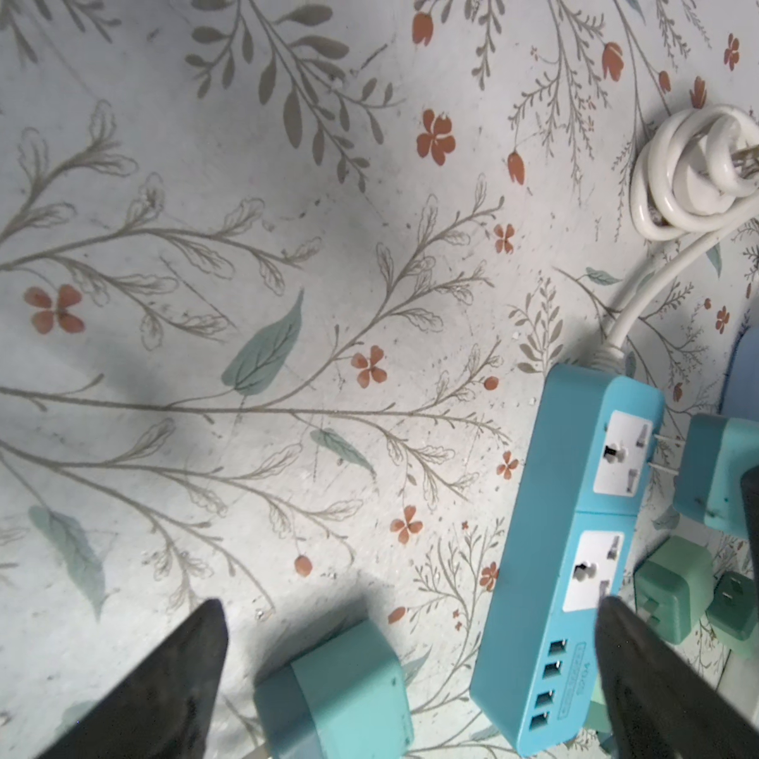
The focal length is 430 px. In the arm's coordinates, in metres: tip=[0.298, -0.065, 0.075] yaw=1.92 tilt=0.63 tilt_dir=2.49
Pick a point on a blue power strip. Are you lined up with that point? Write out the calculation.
Blue power strip: at (584, 483)
Spot straight below the gripper: (309, 513)
Offset right in the picture ≈ 0.106 m
Offset up in the picture ≈ -0.001 m
Picture right, in the arm's axes = (cos(yaw), sin(yaw)) = (cos(1.92), sin(1.92)) = (-0.342, 0.940)
Picture up, in the arm's axes = (-sin(yaw), cos(yaw)) = (-0.940, -0.342)
Move = offset right × picture right + offset up × picture up = 0.106 × (-0.342, 0.940) + (-0.001) × (-0.940, -0.342) = (-0.035, 0.100) m
Target = tip + move = (0.298, -0.065) + (-0.035, 0.100) = (0.263, 0.035) m
Length of the move = √((-0.035)² + 0.100²) = 0.106 m
Lined up (within 0.02 m)? 0.106 ≥ 0.02, so no
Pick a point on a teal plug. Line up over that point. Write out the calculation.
Teal plug: at (331, 702)
Spot straight below the gripper: (309, 513)
Offset right in the picture ≈ -0.003 m
Offset up in the picture ≈ -0.051 m
Picture right, in the arm's axes = (cos(yaw), sin(yaw)) = (cos(1.92), sin(1.92)) = (-0.342, 0.940)
Picture up, in the arm's axes = (-sin(yaw), cos(yaw)) = (-0.940, -0.342)
Move = offset right × picture right + offset up × picture up = -0.003 × (-0.342, 0.940) + (-0.051) × (-0.940, -0.342) = (0.049, 0.015) m
Target = tip + move = (0.298, -0.065) + (0.049, 0.015) = (0.347, -0.050) m
Length of the move = √(0.049² + 0.015²) = 0.051 m
Lined up before the move (within 0.02 m)? 0.051 ≥ 0.02, so no
